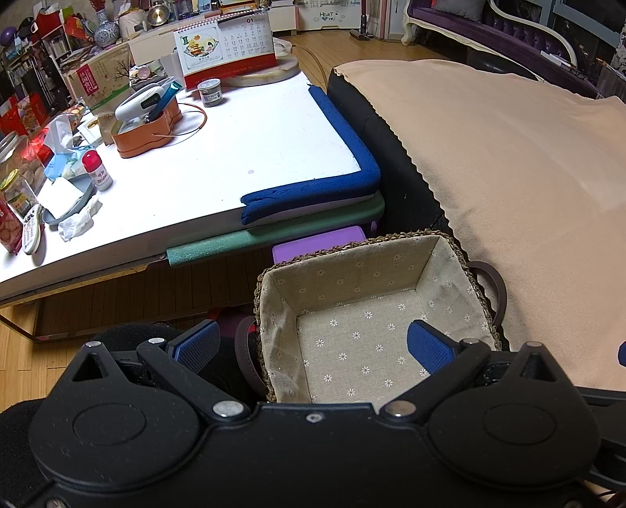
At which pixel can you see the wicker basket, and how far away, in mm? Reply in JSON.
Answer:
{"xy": [457, 256], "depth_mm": 302}

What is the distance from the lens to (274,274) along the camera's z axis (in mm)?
307

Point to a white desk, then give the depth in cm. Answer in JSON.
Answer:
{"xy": [219, 156], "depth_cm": 47.3}

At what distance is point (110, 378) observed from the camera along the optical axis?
60 mm

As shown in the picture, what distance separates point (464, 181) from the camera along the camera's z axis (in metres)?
0.32

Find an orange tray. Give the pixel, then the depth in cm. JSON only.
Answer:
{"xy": [147, 131], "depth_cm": 47.2}

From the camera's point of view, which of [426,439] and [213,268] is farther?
[213,268]

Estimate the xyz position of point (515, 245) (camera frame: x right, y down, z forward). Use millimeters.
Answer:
(216, -12, 262)

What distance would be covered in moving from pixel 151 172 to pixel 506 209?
0.56m

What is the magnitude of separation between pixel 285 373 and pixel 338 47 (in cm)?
220.3

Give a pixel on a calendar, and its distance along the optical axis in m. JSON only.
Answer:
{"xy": [227, 47], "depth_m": 0.557}

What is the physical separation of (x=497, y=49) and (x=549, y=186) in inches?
61.12

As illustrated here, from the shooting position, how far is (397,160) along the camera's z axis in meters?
0.40

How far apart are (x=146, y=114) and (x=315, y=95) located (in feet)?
1.24

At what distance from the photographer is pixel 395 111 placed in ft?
1.37

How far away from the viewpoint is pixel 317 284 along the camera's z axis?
33.3cm

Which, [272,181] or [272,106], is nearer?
[272,181]

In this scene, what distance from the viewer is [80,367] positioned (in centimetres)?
6.5

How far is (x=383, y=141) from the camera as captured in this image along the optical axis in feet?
1.40

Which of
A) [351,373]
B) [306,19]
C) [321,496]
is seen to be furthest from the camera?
[306,19]

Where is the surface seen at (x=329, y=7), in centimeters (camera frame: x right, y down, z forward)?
(12.1, -216.6, 185.8)
